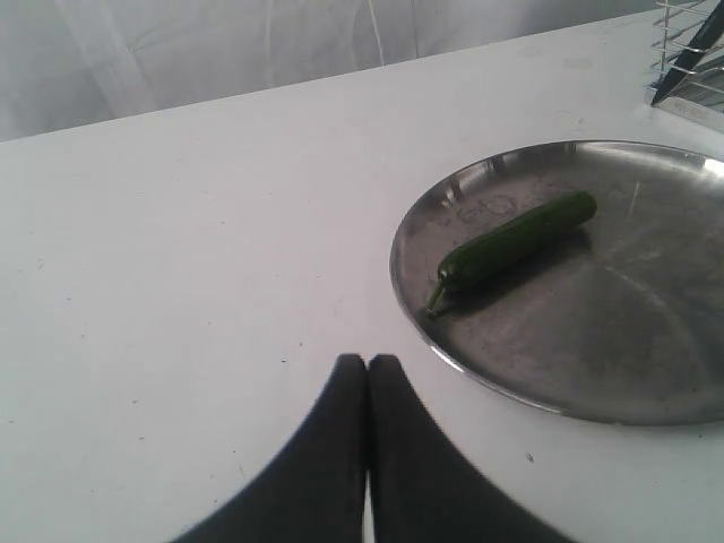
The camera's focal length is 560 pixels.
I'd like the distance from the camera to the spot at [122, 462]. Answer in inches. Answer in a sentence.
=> From the lens, the spot at [122, 462] is about 10in away.
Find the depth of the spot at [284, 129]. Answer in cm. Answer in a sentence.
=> From the lens, the spot at [284, 129] is about 54cm away.
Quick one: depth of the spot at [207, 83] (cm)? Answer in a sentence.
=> The depth of the spot at [207, 83] is 67cm.
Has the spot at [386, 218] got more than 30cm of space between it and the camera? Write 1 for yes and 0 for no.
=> 1
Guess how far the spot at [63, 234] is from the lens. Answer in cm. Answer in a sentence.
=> The z-distance from the camera to the spot at [63, 234] is 44cm.
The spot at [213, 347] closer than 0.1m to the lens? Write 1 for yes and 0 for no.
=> 0
